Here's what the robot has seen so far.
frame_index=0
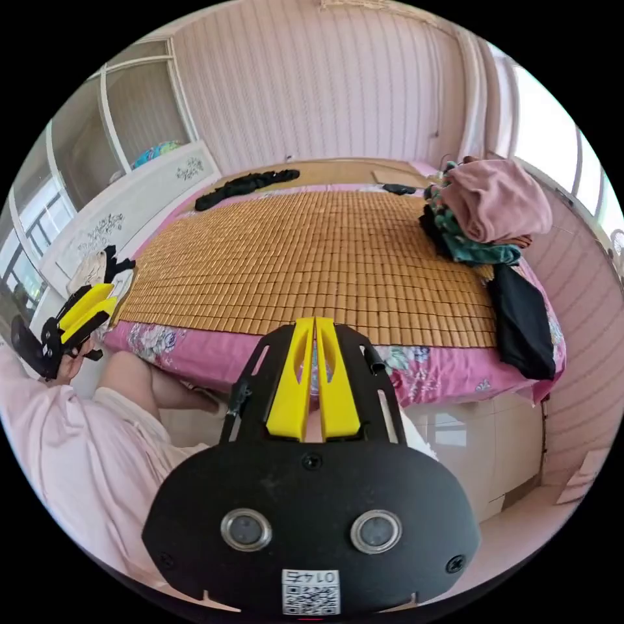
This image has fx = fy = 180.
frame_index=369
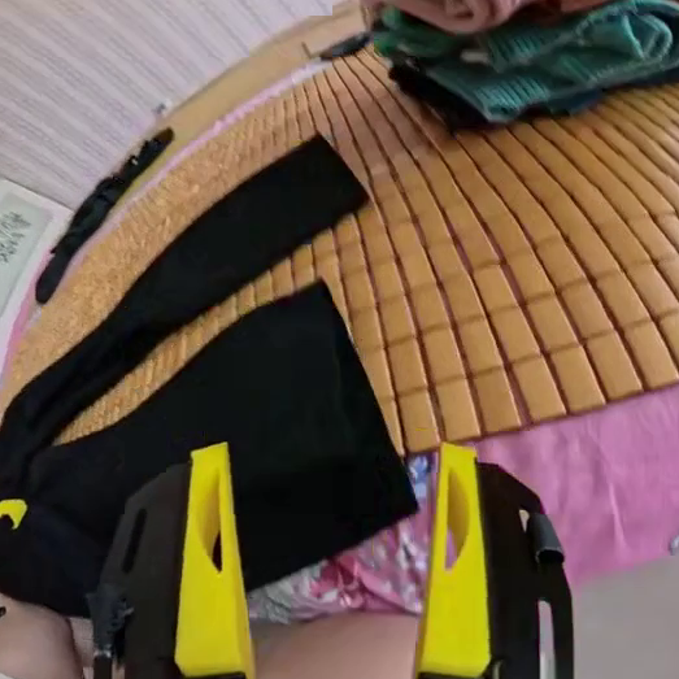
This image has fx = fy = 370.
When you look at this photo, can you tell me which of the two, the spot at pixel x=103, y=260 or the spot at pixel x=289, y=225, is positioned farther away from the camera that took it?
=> The spot at pixel x=103, y=260.
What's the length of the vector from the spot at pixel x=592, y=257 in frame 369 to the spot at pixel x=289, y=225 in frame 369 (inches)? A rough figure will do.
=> Close to 11 inches.
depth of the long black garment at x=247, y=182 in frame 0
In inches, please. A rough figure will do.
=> Maybe 38 inches.
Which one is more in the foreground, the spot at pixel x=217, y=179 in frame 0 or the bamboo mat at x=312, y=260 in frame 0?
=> The bamboo mat at x=312, y=260 in frame 0 is nearer the lens.
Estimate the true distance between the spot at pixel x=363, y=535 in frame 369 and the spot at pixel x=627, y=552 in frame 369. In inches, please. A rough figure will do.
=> Roughly 6 inches in a straight line.
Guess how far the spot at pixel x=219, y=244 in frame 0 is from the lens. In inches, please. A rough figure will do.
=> Roughly 25 inches.
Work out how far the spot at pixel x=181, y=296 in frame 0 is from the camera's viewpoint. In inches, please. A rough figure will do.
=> That's 20 inches.
